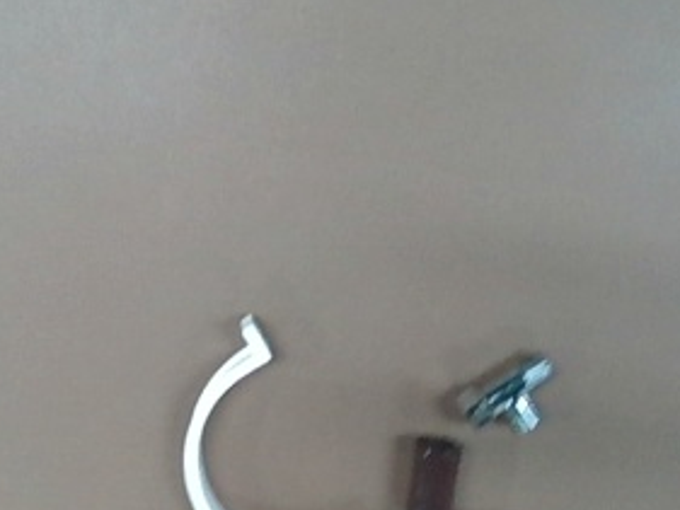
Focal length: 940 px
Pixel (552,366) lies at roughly 60.8 cm from the camera.
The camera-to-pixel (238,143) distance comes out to 57.7 cm.
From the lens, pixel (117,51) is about 56.5 cm away.
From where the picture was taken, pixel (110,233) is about 58.0 cm away.
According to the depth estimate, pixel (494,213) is 59.2 cm from the camera.
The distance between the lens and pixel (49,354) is 59.0 cm.
